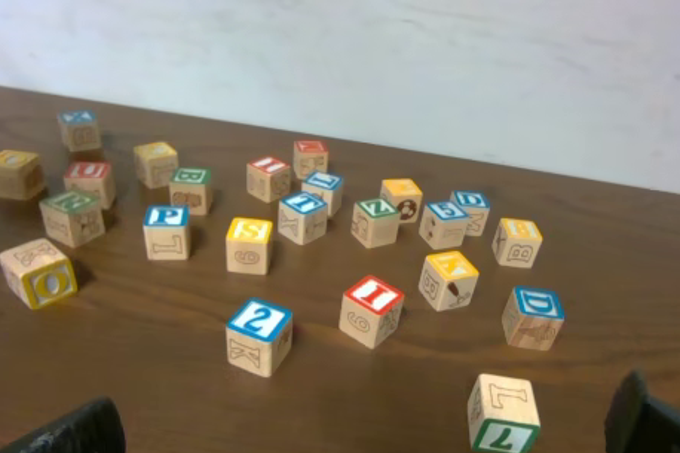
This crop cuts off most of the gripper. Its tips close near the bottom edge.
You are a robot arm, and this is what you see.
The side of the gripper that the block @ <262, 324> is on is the left.
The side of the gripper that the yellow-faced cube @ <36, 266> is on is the left.
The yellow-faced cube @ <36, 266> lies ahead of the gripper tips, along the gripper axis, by 19 cm.
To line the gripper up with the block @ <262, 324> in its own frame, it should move 6 cm left and 8 cm down.
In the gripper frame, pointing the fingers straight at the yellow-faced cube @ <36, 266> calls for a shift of 20 cm left and 5 cm down.
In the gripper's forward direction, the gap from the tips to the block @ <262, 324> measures 17 cm.
